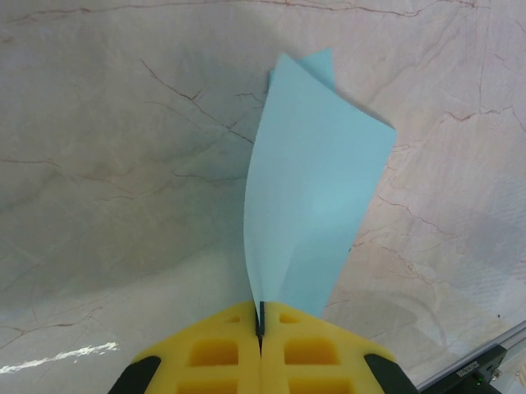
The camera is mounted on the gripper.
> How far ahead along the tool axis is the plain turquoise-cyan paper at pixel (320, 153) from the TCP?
For the fingertips to be even with the plain turquoise-cyan paper at pixel (320, 153), the arm must advance 4.9 centimeters.
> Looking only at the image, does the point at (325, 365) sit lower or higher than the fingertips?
The point at (325, 365) is lower in the image.
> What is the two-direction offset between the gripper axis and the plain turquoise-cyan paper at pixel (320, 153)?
The alignment correction needed for the plain turquoise-cyan paper at pixel (320, 153) in the tool frame is 2.3 centimeters to the right and 3.4 centimeters up.
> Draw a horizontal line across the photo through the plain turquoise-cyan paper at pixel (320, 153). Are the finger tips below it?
Yes.
